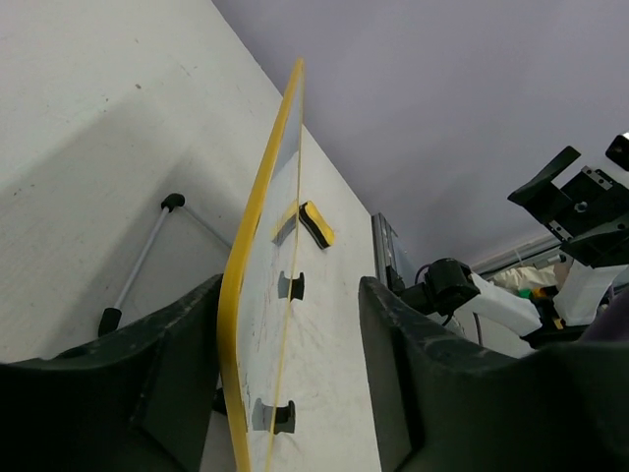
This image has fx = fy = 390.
Please tell me the depth of the point at (370, 179) as seen from the camera.
(A) 9.2 inches
(B) 35.9 inches
(C) 18.1 inches
=> (B) 35.9 inches
Which is nearest the camera out of the point at (303, 138) and the point at (570, 251)?
(A) the point at (303, 138)
(B) the point at (570, 251)
=> (B) the point at (570, 251)
Estimate how far from the lens the point at (507, 34) is.
(A) 48.6 inches
(B) 28.2 inches
=> (B) 28.2 inches
